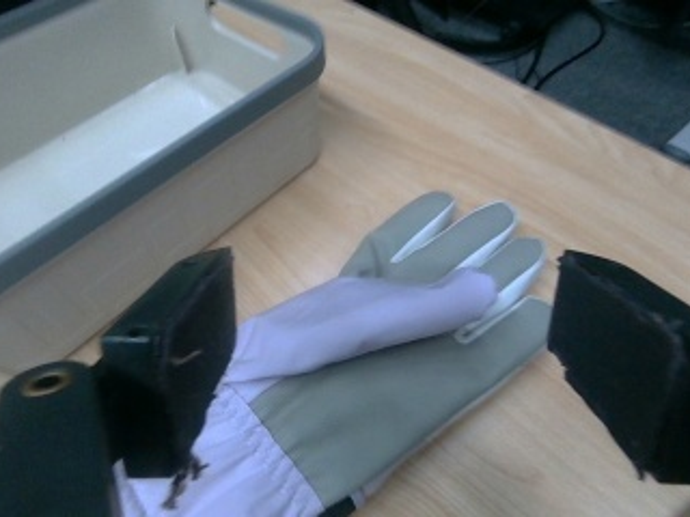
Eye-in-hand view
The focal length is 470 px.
<question>What distance separates the point at column 171, row 182 from the camera?</question>
<answer>23.7 centimetres.</answer>
<question>Find which of the point at column 505, row 322 and the point at column 678, row 306 lies farther from the camera.</question>
<answer>The point at column 505, row 322.</answer>
<question>Judging by depth only, is the point at column 70, row 42 nearer to the viewer than the point at column 654, row 393? (Y/N)</question>
<answer>N.</answer>
<question>Range to the point at column 501, row 70?</question>
<answer>142.2 centimetres.</answer>
<question>I need to know: is the point at column 451, row 302 over 10 centimetres from the camera? (Y/N)</question>
<answer>Y.</answer>
